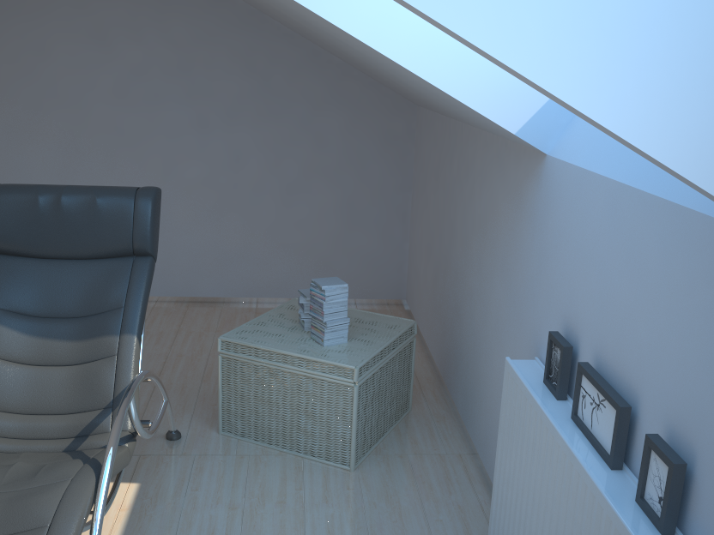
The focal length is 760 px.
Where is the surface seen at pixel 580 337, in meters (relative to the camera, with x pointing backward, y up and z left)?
(-2.35, -0.22, -0.69)

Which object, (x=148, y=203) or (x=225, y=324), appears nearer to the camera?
(x=148, y=203)

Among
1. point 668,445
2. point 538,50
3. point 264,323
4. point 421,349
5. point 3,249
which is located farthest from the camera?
point 421,349

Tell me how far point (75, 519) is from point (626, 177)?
1.80 metres

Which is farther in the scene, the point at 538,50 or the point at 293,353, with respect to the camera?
the point at 293,353

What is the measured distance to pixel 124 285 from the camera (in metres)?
3.09

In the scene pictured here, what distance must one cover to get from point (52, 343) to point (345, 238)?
9.71 feet

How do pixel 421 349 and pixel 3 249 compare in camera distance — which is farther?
pixel 421 349

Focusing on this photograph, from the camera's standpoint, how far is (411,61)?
2.57 meters

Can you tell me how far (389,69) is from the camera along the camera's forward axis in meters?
3.15

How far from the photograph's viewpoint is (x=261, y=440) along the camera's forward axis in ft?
11.9

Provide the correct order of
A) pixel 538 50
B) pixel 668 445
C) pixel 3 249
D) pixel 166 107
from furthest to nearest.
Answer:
pixel 166 107
pixel 3 249
pixel 668 445
pixel 538 50

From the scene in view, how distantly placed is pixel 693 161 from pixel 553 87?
28 cm

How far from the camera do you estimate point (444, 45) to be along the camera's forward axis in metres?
2.57

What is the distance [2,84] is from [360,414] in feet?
11.7

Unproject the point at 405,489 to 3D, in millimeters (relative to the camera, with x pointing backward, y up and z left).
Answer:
(-3320, -970, -212)

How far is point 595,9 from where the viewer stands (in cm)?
122

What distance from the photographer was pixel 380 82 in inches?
207

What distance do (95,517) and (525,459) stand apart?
1.34m

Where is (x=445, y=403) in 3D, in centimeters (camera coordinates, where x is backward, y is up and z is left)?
(-418, -75, -49)

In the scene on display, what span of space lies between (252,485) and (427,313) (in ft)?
6.47

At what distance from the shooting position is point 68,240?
3.12m

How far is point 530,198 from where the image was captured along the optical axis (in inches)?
113
